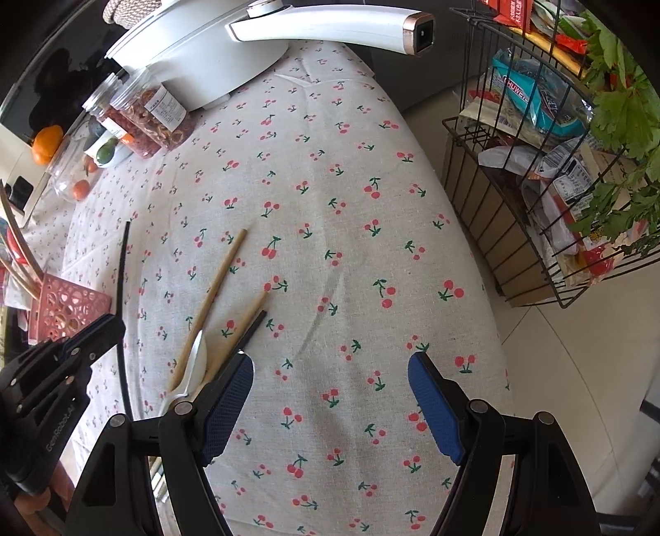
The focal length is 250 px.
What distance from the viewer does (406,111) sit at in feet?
1.79

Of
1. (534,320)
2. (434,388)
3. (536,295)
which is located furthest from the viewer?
(534,320)

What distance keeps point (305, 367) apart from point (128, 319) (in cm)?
20.1

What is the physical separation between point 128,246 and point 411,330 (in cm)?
30.5

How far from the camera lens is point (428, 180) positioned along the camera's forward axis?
0.17 meters

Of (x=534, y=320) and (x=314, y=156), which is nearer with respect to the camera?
(x=314, y=156)

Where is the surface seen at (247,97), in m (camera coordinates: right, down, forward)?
(-0.105, -0.240, 0.236)

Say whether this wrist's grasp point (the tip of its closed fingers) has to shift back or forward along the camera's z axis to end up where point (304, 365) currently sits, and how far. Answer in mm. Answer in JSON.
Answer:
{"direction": "forward", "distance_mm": 25}

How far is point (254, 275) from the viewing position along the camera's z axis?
0.18 metres

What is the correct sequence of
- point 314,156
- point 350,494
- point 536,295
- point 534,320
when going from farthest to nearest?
point 534,320 → point 536,295 → point 314,156 → point 350,494

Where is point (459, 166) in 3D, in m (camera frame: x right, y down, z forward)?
(0.194, -0.189, 0.319)

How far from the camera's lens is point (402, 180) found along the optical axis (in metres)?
0.17

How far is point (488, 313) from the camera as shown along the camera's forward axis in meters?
0.14

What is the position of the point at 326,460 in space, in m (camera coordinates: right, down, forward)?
(-0.004, 0.107, 0.134)

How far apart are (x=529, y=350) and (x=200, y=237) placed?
0.57 meters

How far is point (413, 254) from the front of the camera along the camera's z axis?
6.03 inches

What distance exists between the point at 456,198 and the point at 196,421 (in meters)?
0.47

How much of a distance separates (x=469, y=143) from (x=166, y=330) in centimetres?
42.7

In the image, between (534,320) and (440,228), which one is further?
(534,320)

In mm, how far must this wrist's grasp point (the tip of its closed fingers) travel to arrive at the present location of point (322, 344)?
28

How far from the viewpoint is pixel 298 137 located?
0.658 ft

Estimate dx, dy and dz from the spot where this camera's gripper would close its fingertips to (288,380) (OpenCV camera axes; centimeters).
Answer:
(-2.9, 2.1, 2.5)

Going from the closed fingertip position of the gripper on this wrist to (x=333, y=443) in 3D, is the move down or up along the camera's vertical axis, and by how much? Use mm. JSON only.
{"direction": "down", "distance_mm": 58}

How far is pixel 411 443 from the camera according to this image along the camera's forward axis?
0.13m

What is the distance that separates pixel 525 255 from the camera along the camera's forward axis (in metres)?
0.26

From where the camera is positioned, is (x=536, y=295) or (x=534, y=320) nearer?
(x=536, y=295)

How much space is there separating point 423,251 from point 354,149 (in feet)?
0.34
